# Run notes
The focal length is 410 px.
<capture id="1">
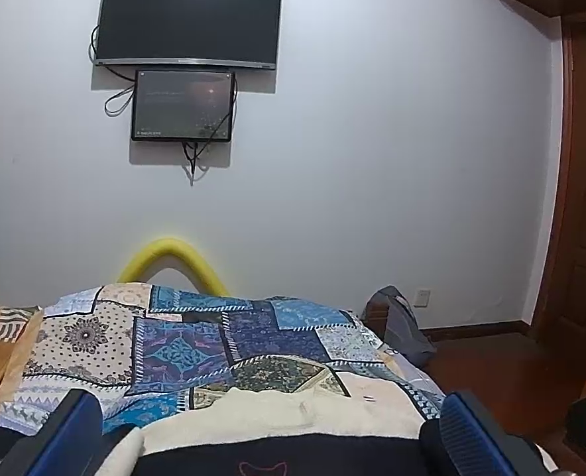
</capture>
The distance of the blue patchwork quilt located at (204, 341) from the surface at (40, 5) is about 1.6 meters.
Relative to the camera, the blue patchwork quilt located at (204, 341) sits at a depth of 0.8 meters.
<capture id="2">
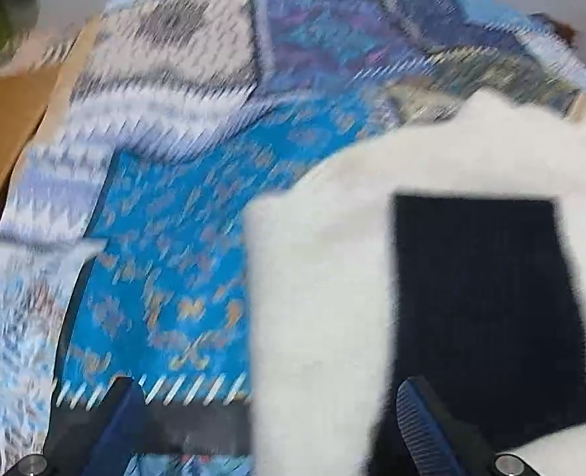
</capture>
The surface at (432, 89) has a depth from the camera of 0.3 meters.
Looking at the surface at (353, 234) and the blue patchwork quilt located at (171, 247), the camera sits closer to the surface at (353, 234).
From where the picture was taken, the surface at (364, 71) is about 0.4 meters away.
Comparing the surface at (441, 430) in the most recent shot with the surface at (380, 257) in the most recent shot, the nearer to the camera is the surface at (441, 430) in the most recent shot.
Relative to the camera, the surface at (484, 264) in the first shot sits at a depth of 2.2 meters.
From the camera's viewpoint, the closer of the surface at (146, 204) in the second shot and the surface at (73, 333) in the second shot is the surface at (73, 333) in the second shot.
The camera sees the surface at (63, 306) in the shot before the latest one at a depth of 0.8 meters.
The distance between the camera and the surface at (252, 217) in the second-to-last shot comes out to 1.7 meters.
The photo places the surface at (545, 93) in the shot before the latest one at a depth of 2.1 meters.
